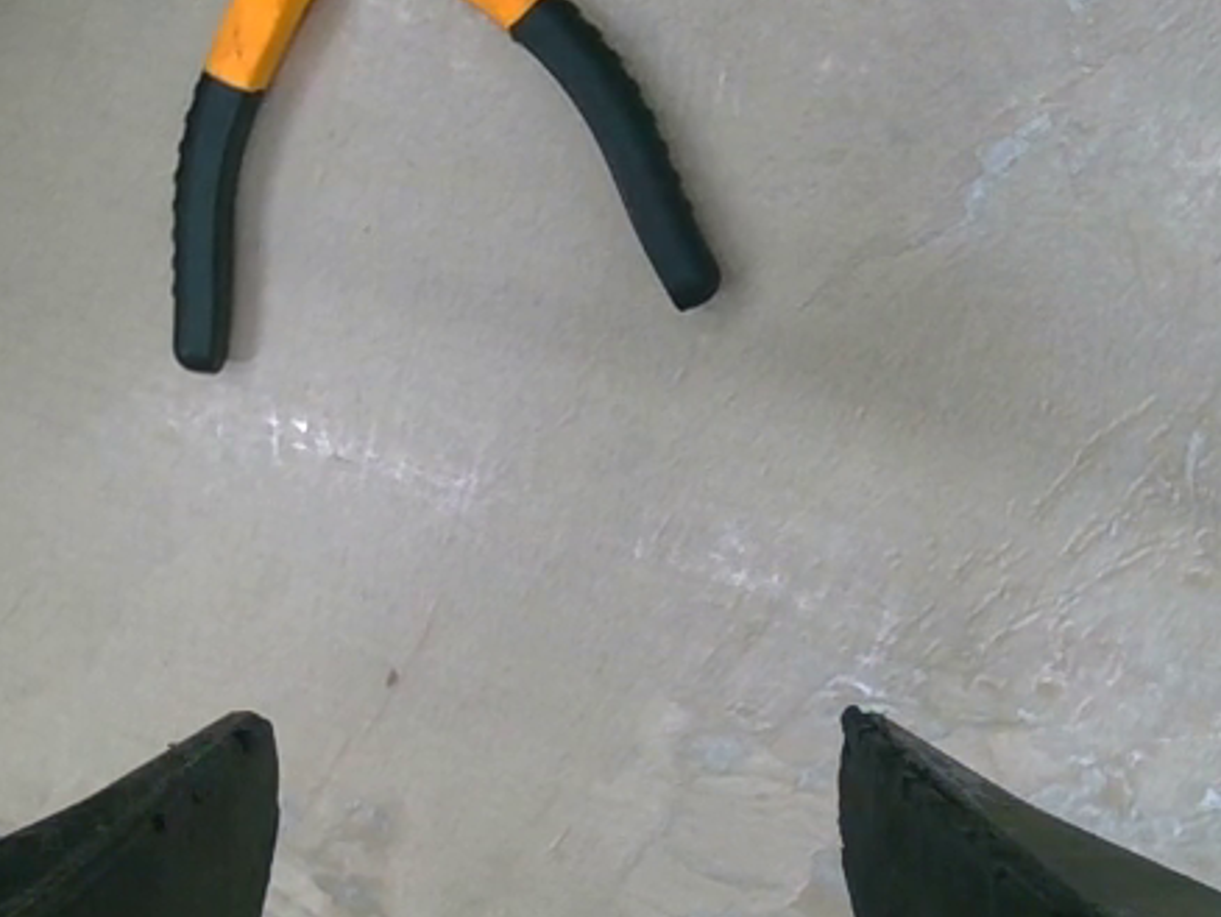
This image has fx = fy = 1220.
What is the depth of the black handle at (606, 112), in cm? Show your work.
Actual size ≈ 6.0 cm
Opposite edges: (539, 1), (716, 294)
Apparent size = sqrt((716 - 539)^2 + (294 - 1)^2) = 342 px
Depth = focal length * actual size / apparent size = 1220 * 6.0 / 342 = 21.4 cm
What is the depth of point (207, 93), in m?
0.232
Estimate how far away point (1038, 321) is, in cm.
21.9
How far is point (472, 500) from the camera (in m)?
0.258
